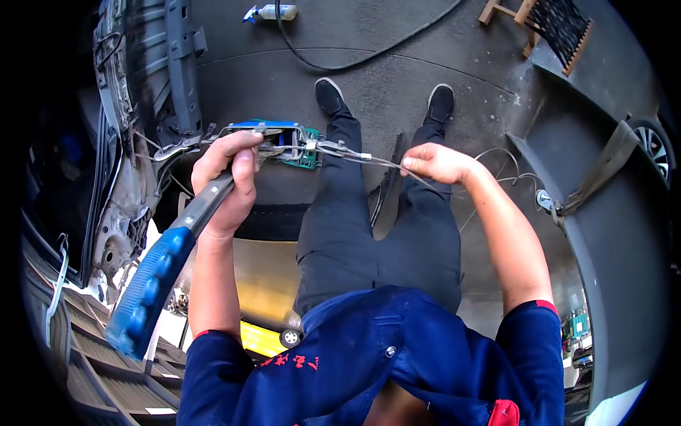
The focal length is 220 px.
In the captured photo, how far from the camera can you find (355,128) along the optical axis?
32.06 inches

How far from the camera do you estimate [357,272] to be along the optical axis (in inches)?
18.06

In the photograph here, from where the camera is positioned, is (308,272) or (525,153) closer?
(308,272)

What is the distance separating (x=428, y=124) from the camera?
0.800m

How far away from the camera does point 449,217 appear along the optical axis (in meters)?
0.590

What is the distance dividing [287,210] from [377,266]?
3.800 ft

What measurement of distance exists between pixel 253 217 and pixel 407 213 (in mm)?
1267

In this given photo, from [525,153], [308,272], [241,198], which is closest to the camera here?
[241,198]

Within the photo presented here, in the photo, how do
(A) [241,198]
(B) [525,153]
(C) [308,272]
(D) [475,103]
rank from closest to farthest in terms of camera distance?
(A) [241,198]
(C) [308,272]
(B) [525,153]
(D) [475,103]

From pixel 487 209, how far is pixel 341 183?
1.414ft

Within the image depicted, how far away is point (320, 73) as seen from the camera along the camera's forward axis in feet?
2.567

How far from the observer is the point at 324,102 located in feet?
2.641

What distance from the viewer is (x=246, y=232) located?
1549 millimetres

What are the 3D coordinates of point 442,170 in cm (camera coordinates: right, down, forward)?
(15.5, -8.6, 35.5)

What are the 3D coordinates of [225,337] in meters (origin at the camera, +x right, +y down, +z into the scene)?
(-0.190, 0.176, 0.246)

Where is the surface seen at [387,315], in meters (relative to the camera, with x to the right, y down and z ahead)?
(0.034, 0.097, 0.203)

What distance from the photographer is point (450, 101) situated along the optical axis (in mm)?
746

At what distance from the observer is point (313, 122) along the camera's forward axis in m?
1.009

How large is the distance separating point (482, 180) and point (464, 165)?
0.040 m

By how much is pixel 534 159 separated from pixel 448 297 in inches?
27.41

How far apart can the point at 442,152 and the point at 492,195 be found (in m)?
0.120

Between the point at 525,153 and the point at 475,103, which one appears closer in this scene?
the point at 525,153
